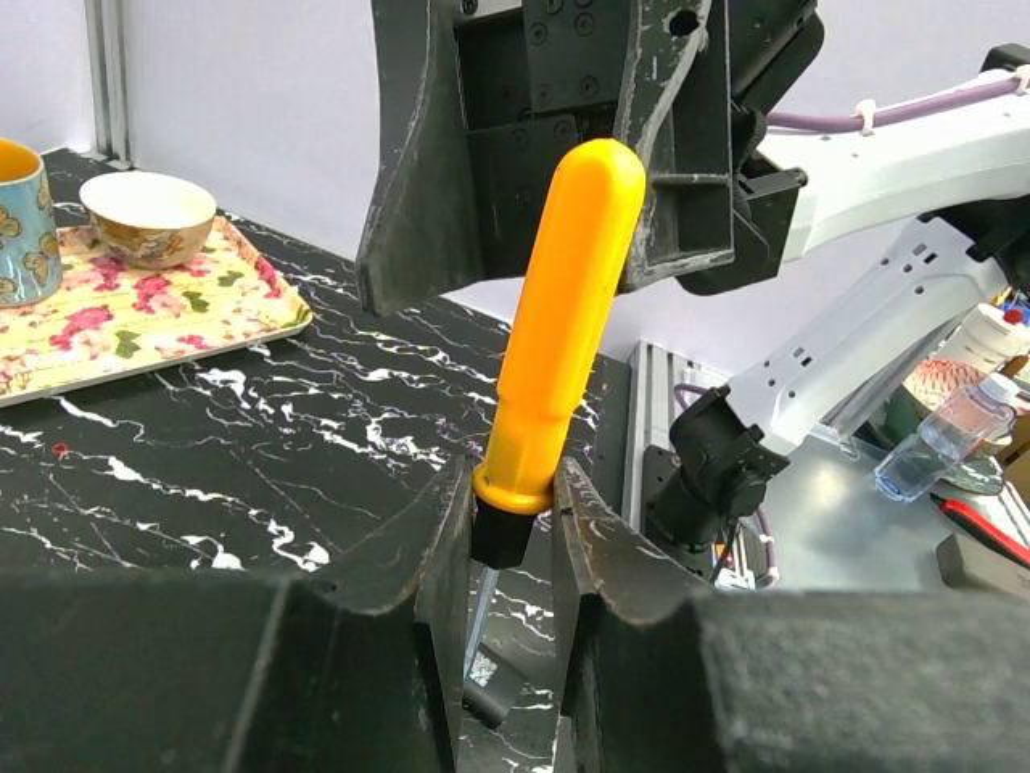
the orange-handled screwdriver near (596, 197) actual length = 3 in
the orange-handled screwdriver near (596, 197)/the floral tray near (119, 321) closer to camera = the orange-handled screwdriver
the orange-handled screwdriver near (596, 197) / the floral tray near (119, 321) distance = 23 in
